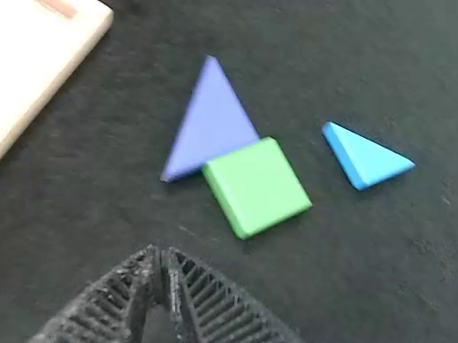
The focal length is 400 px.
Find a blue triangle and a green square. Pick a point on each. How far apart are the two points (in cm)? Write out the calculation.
Blue triangle: pixel (362, 158), depth ≈ 19.4 cm
Green square: pixel (256, 186), depth ≈ 17.2 cm
Gap in the image plane ≈ 5.6 cm
Depth gap = 19.4 - 17.2 = 2.2 cm
Distance = √(gap in the image plane² + depth gap²) = √(5.6² + 2.2²) = 6.0 cm
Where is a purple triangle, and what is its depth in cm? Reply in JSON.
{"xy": [209, 119], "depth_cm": 17.8}
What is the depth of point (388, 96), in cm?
22.0
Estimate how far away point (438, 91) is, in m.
0.232
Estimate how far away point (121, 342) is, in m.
0.093
